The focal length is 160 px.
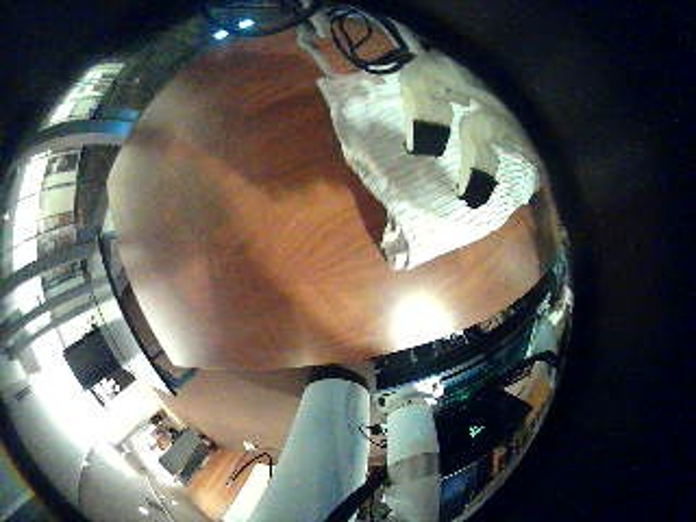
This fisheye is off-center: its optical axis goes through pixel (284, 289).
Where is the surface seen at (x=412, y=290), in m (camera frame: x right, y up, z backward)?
(0.125, -0.001, -0.132)

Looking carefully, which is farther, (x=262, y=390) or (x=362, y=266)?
(x=262, y=390)

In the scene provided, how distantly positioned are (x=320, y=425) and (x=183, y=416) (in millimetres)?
5148

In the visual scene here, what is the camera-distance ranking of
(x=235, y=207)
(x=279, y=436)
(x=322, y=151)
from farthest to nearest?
(x=279, y=436) > (x=235, y=207) > (x=322, y=151)

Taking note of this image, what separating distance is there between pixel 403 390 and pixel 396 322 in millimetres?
183

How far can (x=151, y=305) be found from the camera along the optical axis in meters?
0.307

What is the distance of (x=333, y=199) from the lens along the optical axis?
0.132 m

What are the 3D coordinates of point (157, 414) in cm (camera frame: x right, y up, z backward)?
(-487.7, -488.5, -423.7)

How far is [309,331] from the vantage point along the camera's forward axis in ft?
0.611

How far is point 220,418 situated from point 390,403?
322.5 centimetres

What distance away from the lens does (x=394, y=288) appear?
0.453 feet

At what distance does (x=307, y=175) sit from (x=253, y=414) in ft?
8.025

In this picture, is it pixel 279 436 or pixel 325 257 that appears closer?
pixel 325 257

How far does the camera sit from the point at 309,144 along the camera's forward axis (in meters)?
0.119

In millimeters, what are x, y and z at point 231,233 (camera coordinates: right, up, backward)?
(-59, 64, -178)

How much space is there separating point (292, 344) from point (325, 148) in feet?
0.717

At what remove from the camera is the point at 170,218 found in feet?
0.668

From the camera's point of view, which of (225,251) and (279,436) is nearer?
(225,251)

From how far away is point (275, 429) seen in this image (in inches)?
70.57

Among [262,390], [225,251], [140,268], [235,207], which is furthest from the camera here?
[262,390]

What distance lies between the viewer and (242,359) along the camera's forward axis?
0.813 feet

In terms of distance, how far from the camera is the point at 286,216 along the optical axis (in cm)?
15.1

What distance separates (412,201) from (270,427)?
2.615 meters
